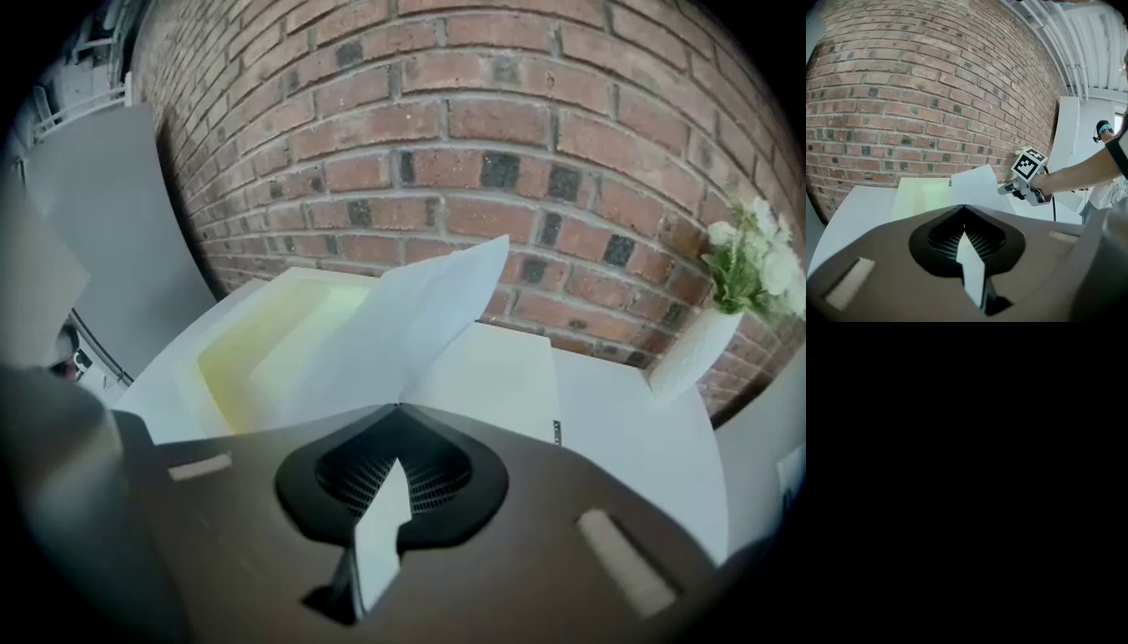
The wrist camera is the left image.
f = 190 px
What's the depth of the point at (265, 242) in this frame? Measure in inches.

15 in

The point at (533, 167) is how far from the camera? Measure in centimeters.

16 cm

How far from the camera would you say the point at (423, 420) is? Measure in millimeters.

89 mm

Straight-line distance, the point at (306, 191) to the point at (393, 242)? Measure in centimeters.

18 cm

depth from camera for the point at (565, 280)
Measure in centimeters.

22 cm

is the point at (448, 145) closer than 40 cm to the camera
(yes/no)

yes

